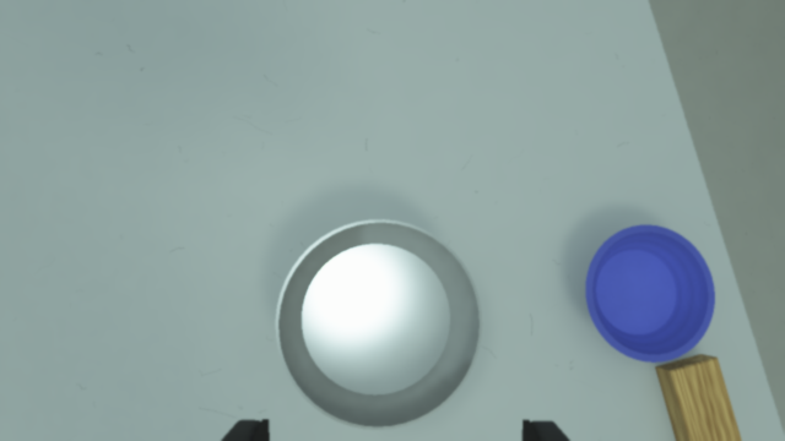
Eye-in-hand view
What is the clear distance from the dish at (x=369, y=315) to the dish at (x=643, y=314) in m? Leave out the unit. 0.063
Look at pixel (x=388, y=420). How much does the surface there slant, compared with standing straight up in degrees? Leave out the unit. 8
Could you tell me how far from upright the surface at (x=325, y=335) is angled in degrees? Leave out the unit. 90
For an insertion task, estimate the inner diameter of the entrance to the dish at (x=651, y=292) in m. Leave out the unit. 0.068
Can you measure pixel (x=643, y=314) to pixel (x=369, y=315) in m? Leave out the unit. 0.160
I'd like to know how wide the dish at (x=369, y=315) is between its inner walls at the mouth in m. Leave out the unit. 0.101
